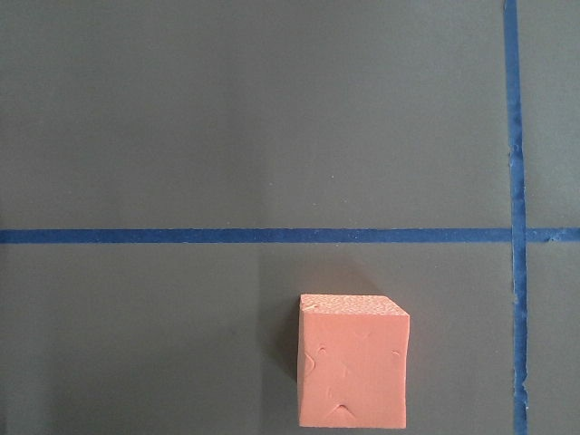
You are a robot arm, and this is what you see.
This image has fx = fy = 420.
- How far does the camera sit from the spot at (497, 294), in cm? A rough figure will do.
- About 30 cm from the camera.
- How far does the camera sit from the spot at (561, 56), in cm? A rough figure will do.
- About 30 cm from the camera.
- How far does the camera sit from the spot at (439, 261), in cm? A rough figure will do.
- About 30 cm from the camera.
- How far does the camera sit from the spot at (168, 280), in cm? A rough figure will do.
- About 29 cm from the camera.
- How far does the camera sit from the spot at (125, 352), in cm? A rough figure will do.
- About 29 cm from the camera.
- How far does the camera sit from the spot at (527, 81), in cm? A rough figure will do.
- About 30 cm from the camera.
